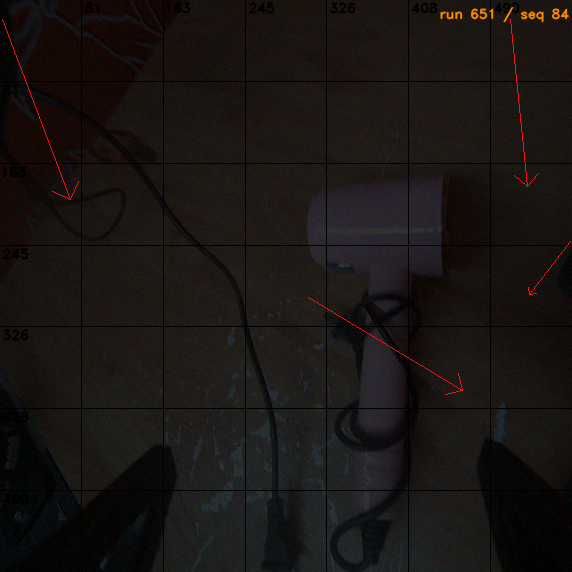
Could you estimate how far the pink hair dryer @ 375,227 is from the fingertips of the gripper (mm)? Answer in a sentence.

Measured at the fingertips, my distance to the pink hair dryer @ 375,227 is 176 millimeters.

